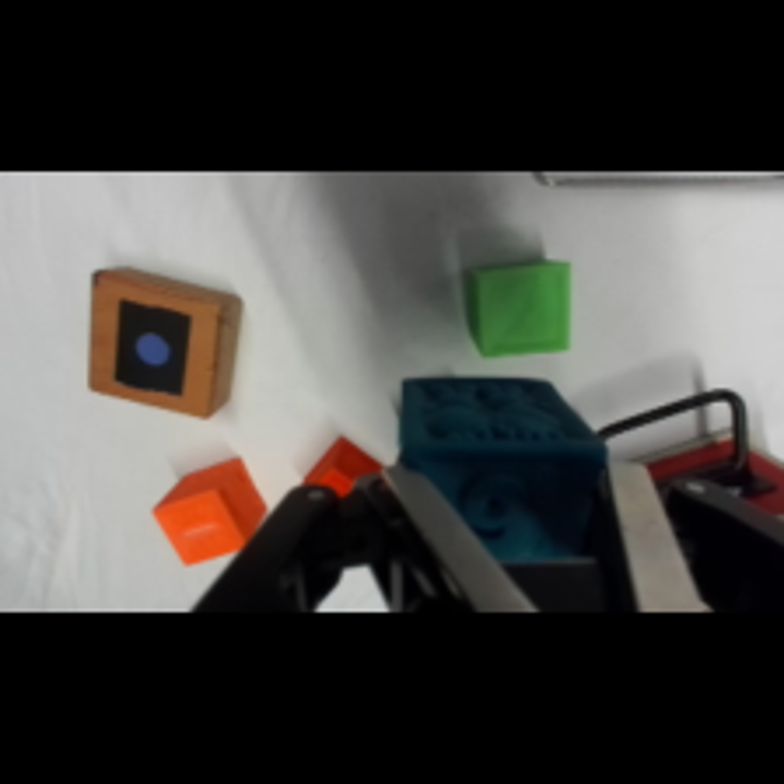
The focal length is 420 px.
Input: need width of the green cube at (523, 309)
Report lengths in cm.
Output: To fit around the green cube at (523, 309), the fingers should spread 6.0 centimetres.
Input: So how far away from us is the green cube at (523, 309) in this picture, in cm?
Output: From where the picture was taken, the green cube at (523, 309) is about 26.6 centimetres away.
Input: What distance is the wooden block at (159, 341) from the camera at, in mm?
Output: In this image, the depth of the wooden block at (159, 341) is roughly 290 millimetres.
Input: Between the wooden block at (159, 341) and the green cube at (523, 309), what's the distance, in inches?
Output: The real-world distance between the wooden block at (159, 341) and the green cube at (523, 309) is approximately 9.6 inches.
